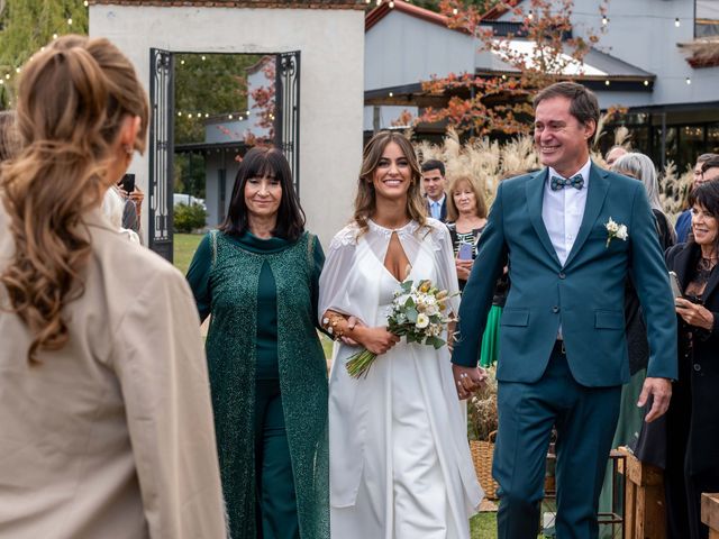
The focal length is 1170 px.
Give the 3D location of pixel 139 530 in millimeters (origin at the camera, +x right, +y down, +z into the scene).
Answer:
(-478, 568, 2543)

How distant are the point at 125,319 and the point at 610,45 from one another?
1129 inches

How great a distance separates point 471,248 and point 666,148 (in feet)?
64.8

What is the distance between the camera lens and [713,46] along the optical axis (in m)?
25.9

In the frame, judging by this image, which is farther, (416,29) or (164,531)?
(416,29)

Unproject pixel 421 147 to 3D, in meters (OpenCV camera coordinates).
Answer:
(0.90, -1.76, 16.91)

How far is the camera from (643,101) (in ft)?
92.3

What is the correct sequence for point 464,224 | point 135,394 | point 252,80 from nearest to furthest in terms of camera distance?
point 135,394, point 464,224, point 252,80

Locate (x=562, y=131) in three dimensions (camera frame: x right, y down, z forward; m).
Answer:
(1.00, -0.68, 5.76)

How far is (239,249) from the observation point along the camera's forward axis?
6090 mm

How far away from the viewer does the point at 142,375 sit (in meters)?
2.42

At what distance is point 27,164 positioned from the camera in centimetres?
242

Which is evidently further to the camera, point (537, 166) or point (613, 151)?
point (537, 166)

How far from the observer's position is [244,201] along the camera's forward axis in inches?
243

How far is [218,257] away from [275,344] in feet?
1.79

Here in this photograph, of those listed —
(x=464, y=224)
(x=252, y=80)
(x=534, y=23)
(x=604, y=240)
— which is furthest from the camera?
(x=252, y=80)

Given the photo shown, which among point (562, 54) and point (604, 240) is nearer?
point (604, 240)

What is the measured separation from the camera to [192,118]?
2203 inches

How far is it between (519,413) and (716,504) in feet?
3.25

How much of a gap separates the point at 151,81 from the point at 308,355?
11.2m

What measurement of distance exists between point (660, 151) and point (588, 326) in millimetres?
24120

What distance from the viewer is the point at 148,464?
2.45m

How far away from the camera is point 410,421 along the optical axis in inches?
243
